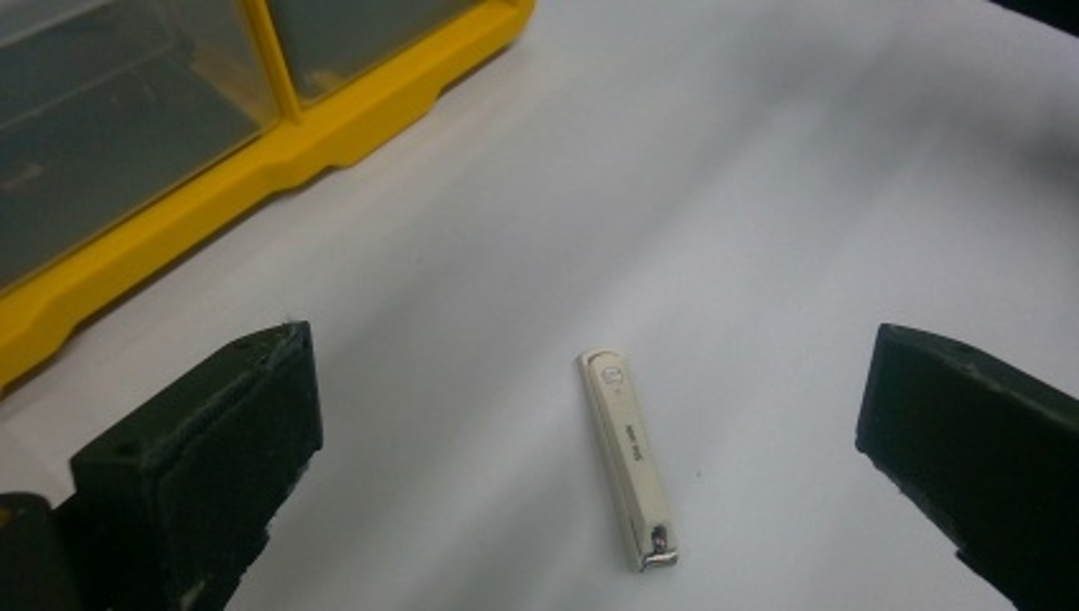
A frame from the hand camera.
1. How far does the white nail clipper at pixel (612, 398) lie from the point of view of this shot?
18.3 centimetres
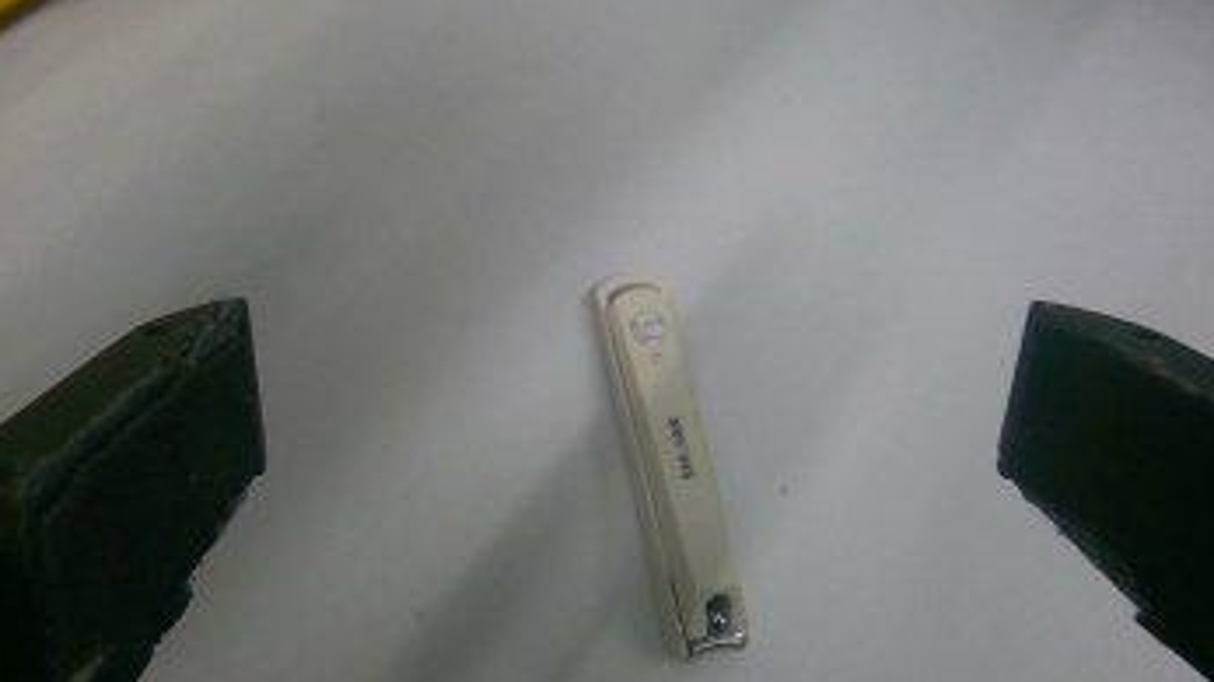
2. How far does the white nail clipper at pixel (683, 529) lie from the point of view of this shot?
13.3 centimetres
